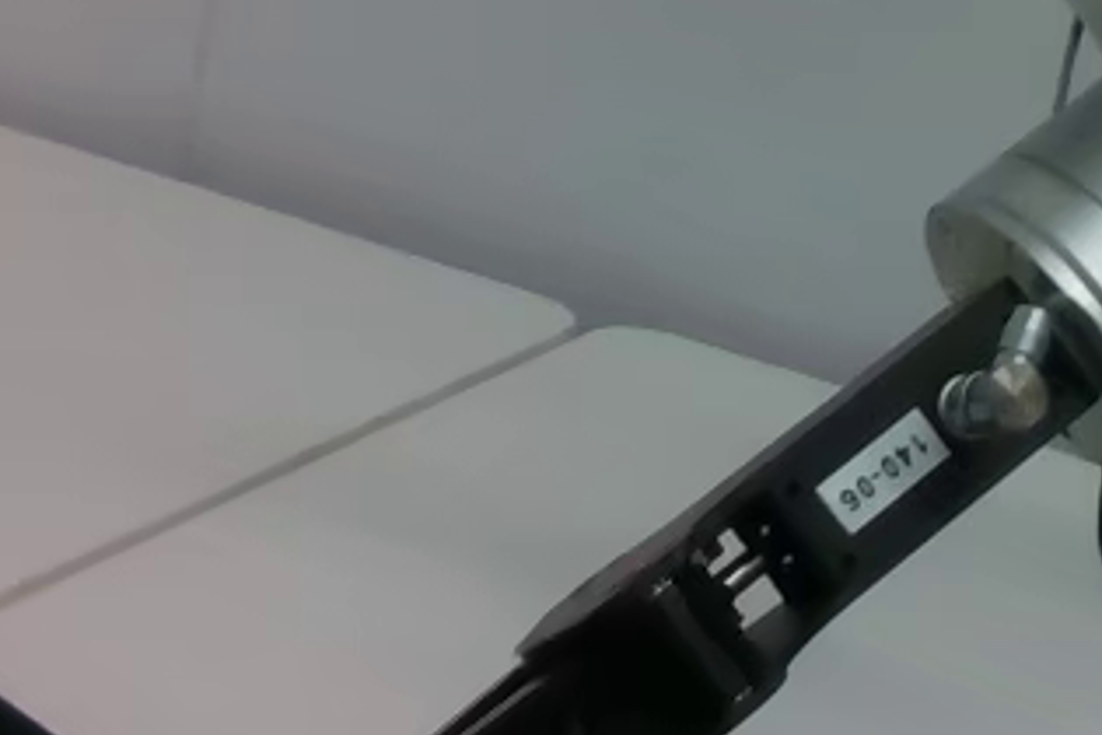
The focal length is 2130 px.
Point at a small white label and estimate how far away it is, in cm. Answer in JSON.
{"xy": [886, 470], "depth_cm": 39.5}
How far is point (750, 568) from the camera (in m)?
0.384
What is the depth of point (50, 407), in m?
0.677
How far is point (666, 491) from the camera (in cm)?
72.2
